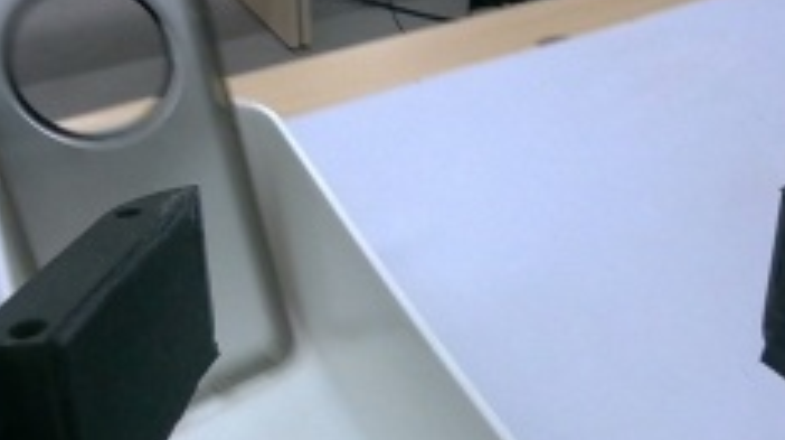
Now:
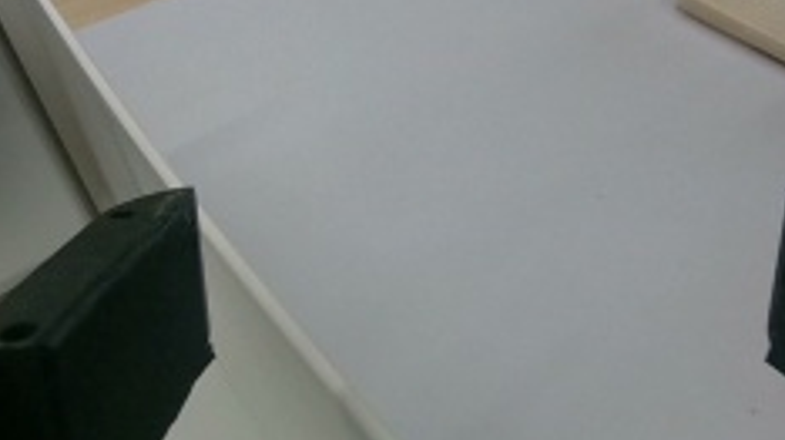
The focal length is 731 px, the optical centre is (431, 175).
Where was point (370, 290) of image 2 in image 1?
[528, 435]
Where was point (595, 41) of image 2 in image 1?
[729, 206]
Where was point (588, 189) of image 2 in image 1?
[730, 360]
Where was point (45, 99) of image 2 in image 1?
[261, 218]
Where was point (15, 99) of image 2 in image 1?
[240, 218]
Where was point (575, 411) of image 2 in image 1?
out of view
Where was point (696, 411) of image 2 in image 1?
out of view
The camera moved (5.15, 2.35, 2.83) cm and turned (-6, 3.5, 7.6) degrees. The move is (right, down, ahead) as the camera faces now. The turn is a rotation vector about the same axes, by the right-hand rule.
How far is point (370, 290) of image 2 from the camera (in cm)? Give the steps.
In image 1: (528, 435)
Lens distortion: small
With the camera's turn undone = (528, 435) rotated by (6, -3.5, -7.6) degrees = (508, 339)
Parallax in x = 508 - 370 = 138 px
Pixels from centre = 508 - 431 = 77 px
Depth = (focal length · move right - pixels from centre · move ahead) / parallax = (731 · 5.15 - 77 · 2.83) / 138 = (3764.65 - 217.91) / 138 = 3546.74 / 138 = 25.7 cm
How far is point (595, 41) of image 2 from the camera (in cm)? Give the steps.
In image 1: (729, 206)
Lens distortion: small
With the camera's turn undone = (729, 206) rotated by (6, -3.5, -7.6) degrees = (676, 94)
Parallax in x = 676 - 595 = 81 px
Pixels from centre = 676 - 431 = 245 px
Depth = (focal length · move right - pixels from centre · move ahead) / parallax = (731 · 5.15 - 245 · 2.83) / 81 = (3764.65 - 693.35) / 81 = 3071.3 / 81 = 37.9 cm
